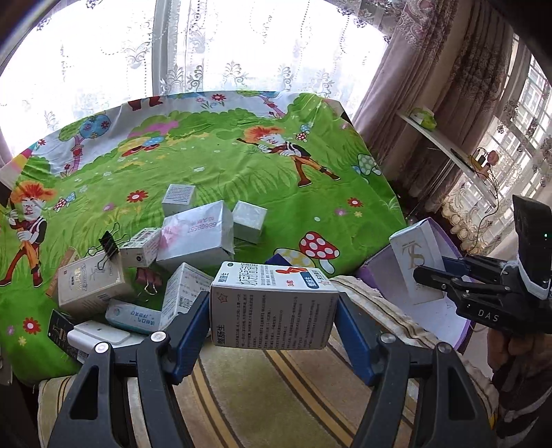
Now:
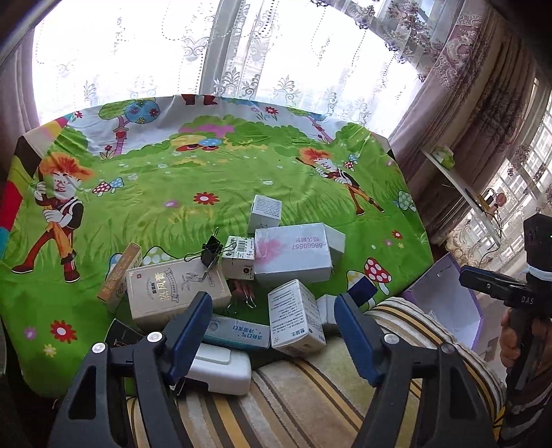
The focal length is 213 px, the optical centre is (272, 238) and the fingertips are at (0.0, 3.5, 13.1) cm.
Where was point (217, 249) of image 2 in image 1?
[108, 242]
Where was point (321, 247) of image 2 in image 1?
[214, 227]
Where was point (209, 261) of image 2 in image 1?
[107, 254]
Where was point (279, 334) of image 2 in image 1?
[163, 318]
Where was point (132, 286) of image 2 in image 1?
[60, 281]
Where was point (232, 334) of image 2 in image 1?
[129, 319]
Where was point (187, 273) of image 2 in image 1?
[95, 266]
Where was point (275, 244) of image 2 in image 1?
[176, 229]
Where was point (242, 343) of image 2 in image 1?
[136, 327]
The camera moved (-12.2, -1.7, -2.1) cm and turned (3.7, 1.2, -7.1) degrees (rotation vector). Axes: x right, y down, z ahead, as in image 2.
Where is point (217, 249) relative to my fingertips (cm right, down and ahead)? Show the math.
Same point in image 1: (108, 242)
Lens distortion: too large to triangulate
Depth ≈ 19.4 cm
Right of the camera = (x - centre x) × depth / focal length = (217 - 272) × 19.4 / 213 = -5.0 cm
Down from the camera = (y - centre y) × depth / focal length = (249 - 238) × 19.4 / 213 = 1.0 cm
From the fingertips = (right, down, depth) - fingertips = (-5.0, 1.0, 19.4) - (0.0, 3.5, 13.1) = (-5.0, -2.5, 6.3) cm
Between the fingers? no
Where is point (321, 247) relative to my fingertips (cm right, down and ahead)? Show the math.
Same point in image 1: (214, 227)
Lens distortion: small
Corrected for the turn = (214, 227) rotated by (-3.7, -1.2, 7.1) degrees = (210, 233)
Disparity in x = 210 - 321 = -111 px
Pixels from centre = 210 - 272 = -62 px
Depth = (focal length × move right - pixels from centre × move ahead) / disparity = (213 × (-12.2) - (-62) × (-2.1)) / (-111) = (-2598.6 - 130.2) / (-111) = -2728.8 / (-111) = 24.6 cm
Right of the camera ≈ 5.8 cm
Down from the camera ≈ 1.1 cm
From the fingertips = (right, down, depth) - fingertips = (5.8, 1.1, 24.6) - (0.0, 3.5, 13.1) = (5.8, -2.4, 11.5) cm
Between the fingers? no
